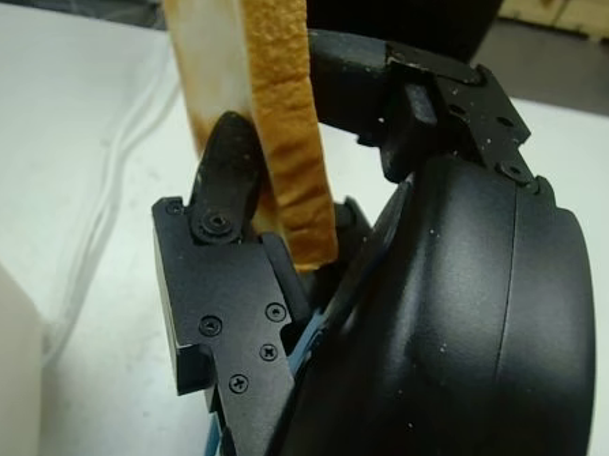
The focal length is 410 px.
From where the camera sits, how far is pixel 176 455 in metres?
0.19

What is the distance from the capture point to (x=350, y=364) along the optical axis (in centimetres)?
5.8

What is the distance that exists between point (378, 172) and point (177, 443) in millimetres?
251

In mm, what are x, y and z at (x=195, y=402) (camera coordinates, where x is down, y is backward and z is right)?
(90, -206, -56)

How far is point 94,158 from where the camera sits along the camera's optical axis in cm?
30.5

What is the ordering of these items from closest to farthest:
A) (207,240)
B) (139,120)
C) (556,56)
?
1. (207,240)
2. (139,120)
3. (556,56)

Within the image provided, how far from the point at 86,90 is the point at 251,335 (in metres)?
0.36

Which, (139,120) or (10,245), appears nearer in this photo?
(10,245)

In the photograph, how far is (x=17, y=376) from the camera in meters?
0.16

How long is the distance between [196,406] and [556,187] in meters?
0.35

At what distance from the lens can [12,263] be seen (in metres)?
0.24

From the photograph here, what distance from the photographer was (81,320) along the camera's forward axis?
0.733 feet

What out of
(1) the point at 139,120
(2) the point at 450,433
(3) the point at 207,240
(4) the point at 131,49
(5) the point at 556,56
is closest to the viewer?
(2) the point at 450,433

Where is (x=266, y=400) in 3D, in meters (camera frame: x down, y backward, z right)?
(0.028, -0.065, -0.006)

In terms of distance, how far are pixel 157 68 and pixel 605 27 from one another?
2564 mm

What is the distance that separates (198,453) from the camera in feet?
0.63

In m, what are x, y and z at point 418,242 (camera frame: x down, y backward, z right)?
(0.002, -0.065, 0.018)

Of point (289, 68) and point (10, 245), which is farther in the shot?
point (10, 245)

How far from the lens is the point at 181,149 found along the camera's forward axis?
327mm

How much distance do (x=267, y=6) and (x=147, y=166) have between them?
248 mm

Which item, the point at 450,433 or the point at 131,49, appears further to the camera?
the point at 131,49

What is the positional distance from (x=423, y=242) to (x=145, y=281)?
0.22 m

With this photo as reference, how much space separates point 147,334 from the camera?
0.23m
